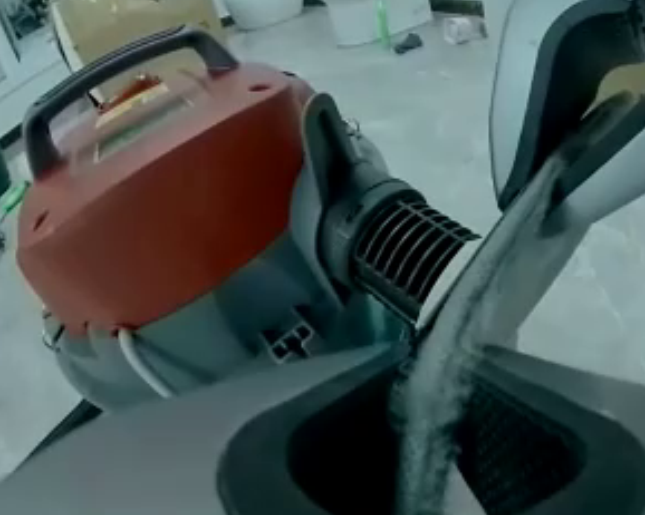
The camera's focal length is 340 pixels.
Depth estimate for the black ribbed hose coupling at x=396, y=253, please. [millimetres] 130 millimetres.
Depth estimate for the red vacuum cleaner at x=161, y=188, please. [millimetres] 137 millimetres.
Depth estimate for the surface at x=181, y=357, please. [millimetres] 172 millimetres.
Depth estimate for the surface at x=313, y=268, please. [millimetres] 172 millimetres.
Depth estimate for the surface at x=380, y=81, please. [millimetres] 1113 millimetres.
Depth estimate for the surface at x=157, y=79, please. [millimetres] 276 millimetres.
